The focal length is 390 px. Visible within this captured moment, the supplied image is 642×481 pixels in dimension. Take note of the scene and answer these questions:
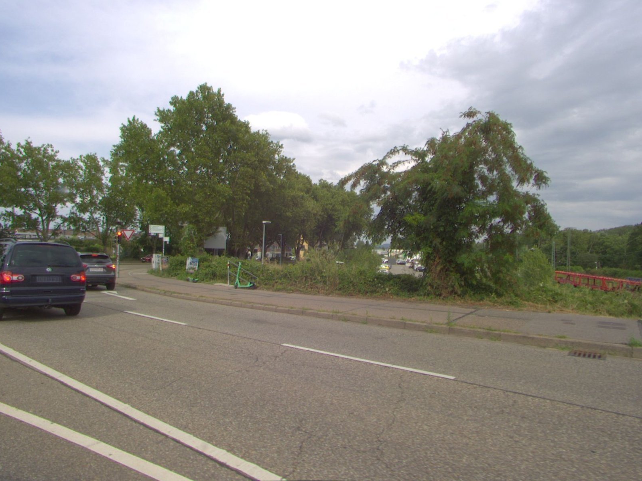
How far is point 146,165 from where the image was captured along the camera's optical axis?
45.6 m

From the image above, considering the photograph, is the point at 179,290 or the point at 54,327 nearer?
the point at 54,327

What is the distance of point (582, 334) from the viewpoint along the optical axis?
7640mm

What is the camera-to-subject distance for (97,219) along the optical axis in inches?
2433

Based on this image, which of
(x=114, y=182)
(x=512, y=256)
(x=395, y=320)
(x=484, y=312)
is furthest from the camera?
(x=114, y=182)

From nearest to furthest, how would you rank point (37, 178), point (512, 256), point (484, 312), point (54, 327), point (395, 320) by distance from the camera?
point (54, 327) → point (395, 320) → point (484, 312) → point (512, 256) → point (37, 178)

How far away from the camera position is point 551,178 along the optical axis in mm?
10824

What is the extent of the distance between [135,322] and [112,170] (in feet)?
208

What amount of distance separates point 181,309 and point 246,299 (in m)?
2.46

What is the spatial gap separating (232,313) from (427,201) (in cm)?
752

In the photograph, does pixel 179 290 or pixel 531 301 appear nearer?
pixel 531 301

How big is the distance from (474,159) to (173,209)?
38335 mm

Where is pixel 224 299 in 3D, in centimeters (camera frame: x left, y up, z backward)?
(331, -193, -1331)

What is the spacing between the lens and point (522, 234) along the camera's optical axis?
11.5 m

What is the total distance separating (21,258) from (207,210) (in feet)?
123

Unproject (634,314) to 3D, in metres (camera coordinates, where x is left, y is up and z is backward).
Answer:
(-8.18, -1.86, -10.57)

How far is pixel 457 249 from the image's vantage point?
42.3 ft

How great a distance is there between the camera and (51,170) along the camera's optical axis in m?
49.4

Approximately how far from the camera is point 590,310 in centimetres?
1080

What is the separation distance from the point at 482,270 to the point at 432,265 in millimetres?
1542

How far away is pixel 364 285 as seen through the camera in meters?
14.6

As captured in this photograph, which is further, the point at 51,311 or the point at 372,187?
the point at 372,187

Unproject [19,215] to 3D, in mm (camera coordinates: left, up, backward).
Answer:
(40735, 3240, -51834)
